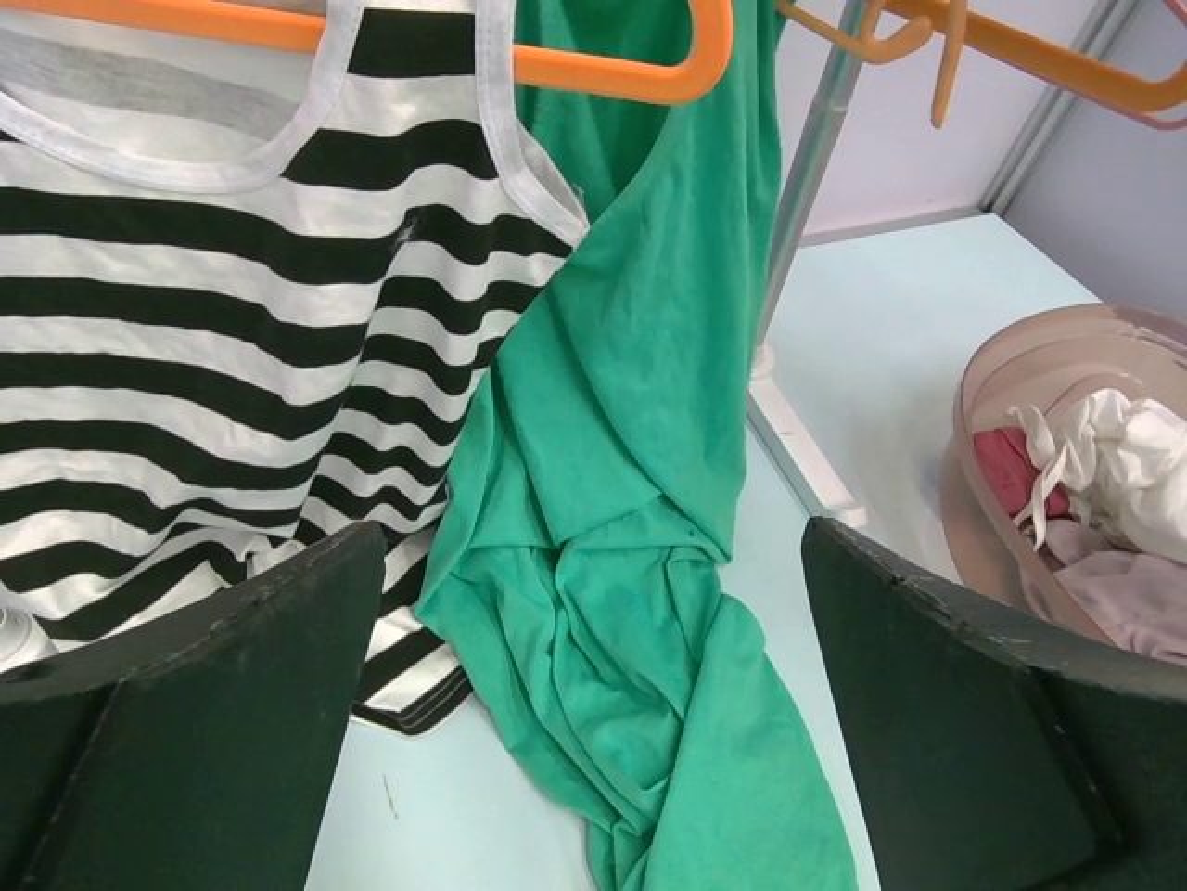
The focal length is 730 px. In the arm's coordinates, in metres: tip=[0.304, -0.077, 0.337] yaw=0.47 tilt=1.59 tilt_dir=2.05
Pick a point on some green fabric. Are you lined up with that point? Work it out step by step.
Green fabric: at (624, 678)
Going straight down, the gripper lands at: (536, 867)
Error right in the image: about 0.045 m
Error up in the image: about 0.093 m
Image right, in the arm's axes = (cos(yaw), sin(yaw)) = (cos(0.47), sin(0.47)) = (0.892, 0.453)
Image up, in the arm's axes = (-sin(yaw), cos(yaw)) = (-0.453, 0.892)
Move = error right * image right + error up * image up = 0.045 * (0.892, 0.453) + 0.093 * (-0.453, 0.892) = (-0.002, 0.103) m
Goal = tip + move = (0.304, -0.077) + (-0.002, 0.103) = (0.302, 0.026) m
Length of the move = sqrt((-0.002)^2 + 0.103^2) = 0.103 m
Lined up (within 0.02 m)? 0.103 >= 0.02, so no
